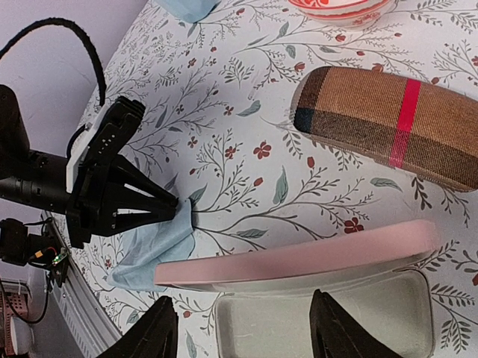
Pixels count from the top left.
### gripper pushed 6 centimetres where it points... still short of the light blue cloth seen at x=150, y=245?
Yes.

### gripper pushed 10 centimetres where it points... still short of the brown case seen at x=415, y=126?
No.

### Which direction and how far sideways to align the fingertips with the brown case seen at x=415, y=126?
It comes to 0.104 metres right.

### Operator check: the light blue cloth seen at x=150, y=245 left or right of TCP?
Left.

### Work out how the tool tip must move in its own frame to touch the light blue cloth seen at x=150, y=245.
The gripper should go 0.101 metres left, 0.096 metres down and 0.147 metres forward.

